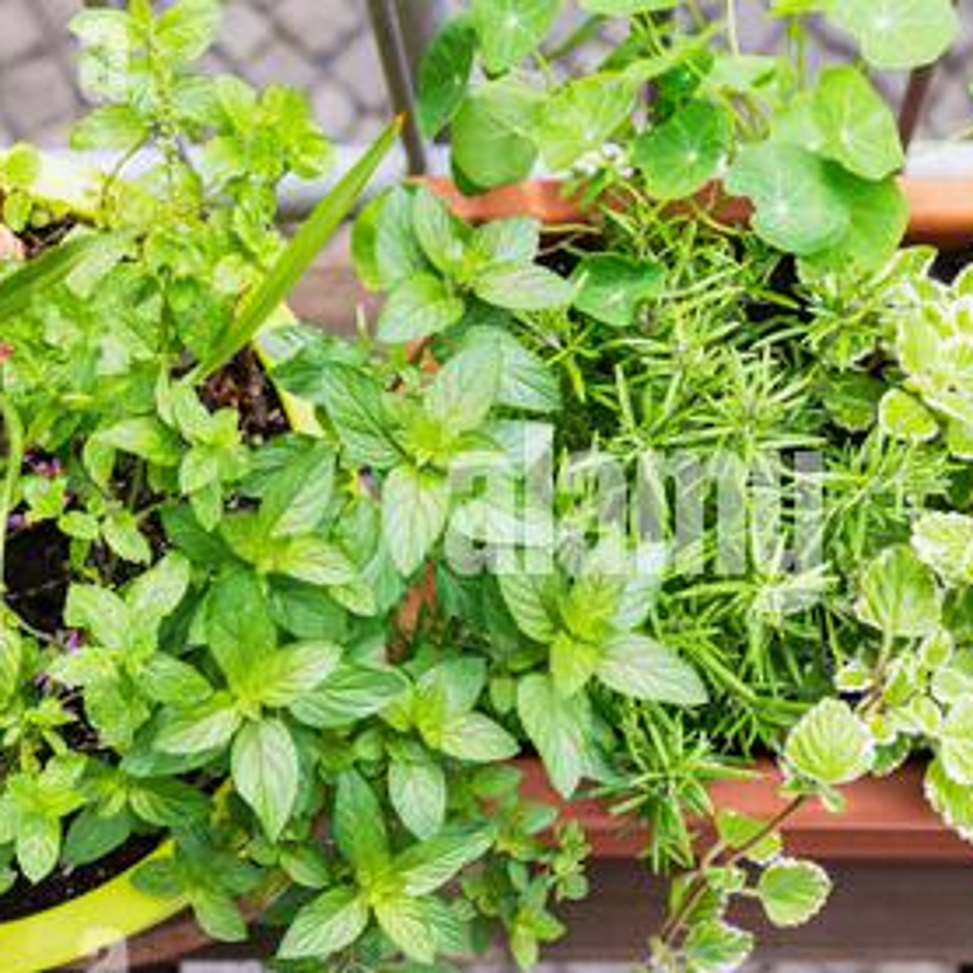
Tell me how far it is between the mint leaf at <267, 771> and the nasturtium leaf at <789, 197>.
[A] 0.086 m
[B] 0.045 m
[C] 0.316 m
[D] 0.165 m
[C] 0.316 m

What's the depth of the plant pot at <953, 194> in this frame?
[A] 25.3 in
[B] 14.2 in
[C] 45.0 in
[C] 45.0 in

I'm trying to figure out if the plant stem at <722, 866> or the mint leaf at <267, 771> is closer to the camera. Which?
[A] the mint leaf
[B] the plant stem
[A] the mint leaf

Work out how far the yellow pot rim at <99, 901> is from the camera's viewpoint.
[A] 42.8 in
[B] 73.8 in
[A] 42.8 in

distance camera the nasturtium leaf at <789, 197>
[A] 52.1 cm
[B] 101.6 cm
[B] 101.6 cm

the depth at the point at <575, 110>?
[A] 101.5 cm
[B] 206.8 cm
[A] 101.5 cm

